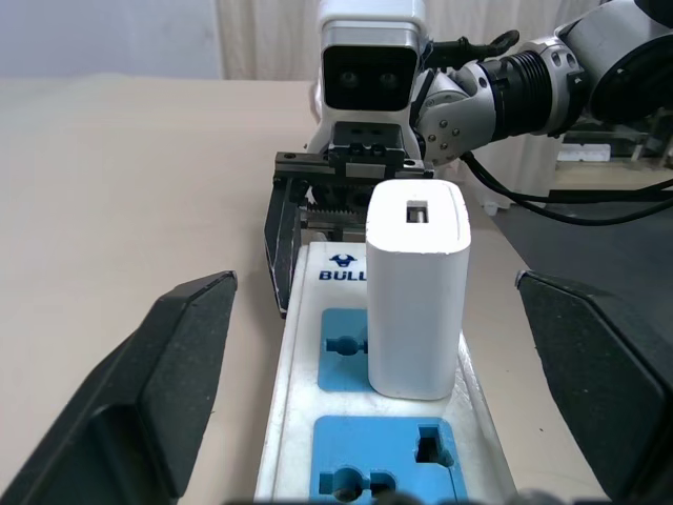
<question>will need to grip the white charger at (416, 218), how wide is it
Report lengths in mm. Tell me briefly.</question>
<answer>It's about 23 millimeters across.</answer>
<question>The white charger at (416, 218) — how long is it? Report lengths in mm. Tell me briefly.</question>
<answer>It measures roughly 59 millimeters.</answer>
